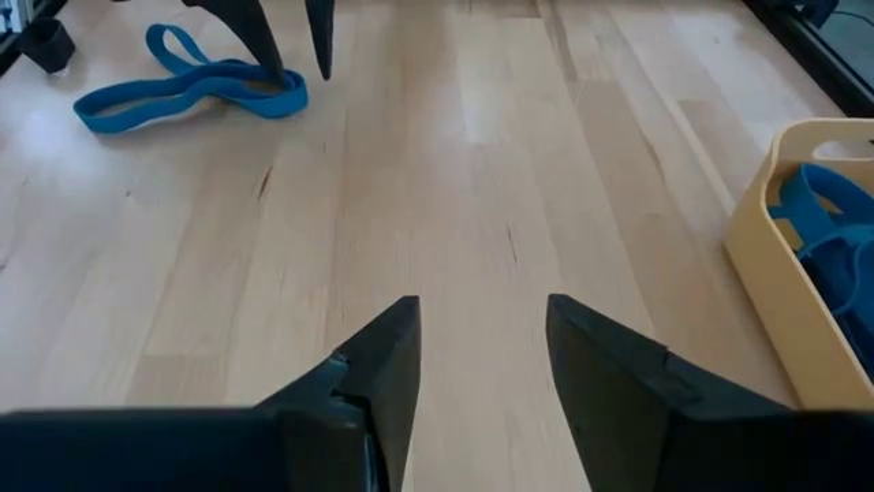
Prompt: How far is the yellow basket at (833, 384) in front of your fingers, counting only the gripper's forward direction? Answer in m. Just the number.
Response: 0.074

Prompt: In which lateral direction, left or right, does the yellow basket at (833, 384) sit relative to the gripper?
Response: right

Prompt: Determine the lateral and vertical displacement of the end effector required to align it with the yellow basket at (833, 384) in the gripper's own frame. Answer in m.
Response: right 0.175 and down 0.078

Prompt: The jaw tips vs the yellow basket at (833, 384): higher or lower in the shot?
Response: higher

